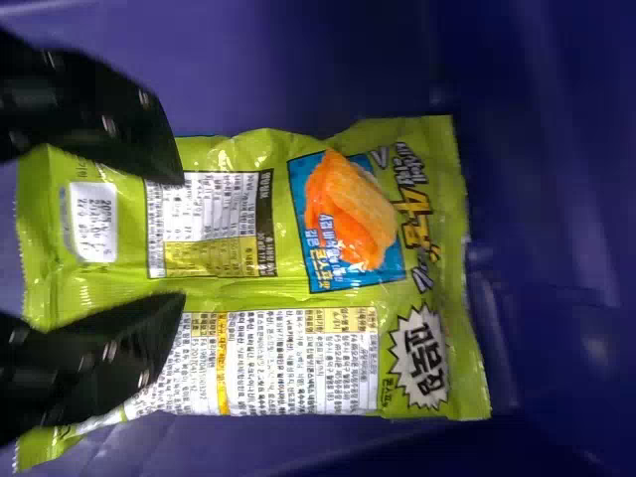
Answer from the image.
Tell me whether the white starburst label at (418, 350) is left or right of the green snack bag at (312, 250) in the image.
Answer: right
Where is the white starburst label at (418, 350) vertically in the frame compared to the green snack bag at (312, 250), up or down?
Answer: down
